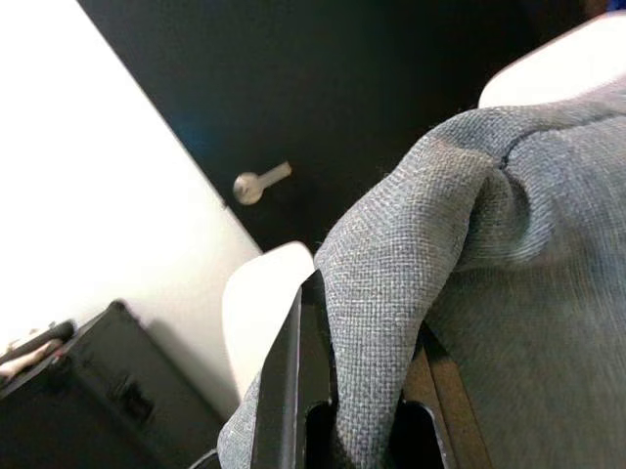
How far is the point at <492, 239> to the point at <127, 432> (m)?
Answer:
Roughly 0.902 meters in a straight line.
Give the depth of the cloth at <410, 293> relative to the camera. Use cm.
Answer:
It's about 6.9 centimeters away.
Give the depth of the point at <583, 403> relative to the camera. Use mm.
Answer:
About 95 millimeters.
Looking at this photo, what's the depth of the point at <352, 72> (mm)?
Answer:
It's 879 millimeters away.
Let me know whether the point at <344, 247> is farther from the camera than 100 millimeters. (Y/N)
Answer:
N
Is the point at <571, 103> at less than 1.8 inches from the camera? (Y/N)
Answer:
N
